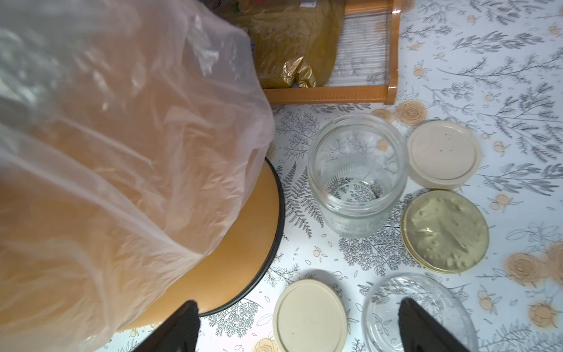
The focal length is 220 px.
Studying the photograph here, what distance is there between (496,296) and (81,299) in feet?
1.066

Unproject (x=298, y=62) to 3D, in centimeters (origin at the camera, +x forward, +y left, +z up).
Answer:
(32.1, -2.6, 15.0)

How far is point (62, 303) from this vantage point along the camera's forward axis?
0.301 ft

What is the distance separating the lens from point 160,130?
88 mm

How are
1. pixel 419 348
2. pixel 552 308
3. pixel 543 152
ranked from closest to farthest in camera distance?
1. pixel 419 348
2. pixel 552 308
3. pixel 543 152

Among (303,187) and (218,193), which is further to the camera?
(303,187)

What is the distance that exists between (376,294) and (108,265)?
0.239 meters

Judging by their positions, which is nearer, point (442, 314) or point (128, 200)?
point (128, 200)

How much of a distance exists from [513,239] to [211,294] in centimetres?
33.6

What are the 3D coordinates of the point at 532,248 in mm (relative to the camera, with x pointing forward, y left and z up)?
(208, -260, -70)

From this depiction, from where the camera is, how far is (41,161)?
68 mm

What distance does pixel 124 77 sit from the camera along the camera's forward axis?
0.253 ft

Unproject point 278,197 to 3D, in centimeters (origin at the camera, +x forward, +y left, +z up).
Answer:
(29.5, 0.3, -2.7)

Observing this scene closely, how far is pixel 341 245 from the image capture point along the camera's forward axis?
0.260 m

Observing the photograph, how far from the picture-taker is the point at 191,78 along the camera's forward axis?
92mm

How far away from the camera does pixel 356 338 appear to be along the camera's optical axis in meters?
0.222

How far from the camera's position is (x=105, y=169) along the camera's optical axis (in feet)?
0.261

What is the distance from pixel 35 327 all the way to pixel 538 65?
510 millimetres

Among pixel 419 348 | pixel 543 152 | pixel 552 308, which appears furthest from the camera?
pixel 543 152

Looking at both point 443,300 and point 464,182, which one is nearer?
point 443,300

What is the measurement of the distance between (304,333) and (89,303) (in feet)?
0.641

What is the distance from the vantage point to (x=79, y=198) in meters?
0.079
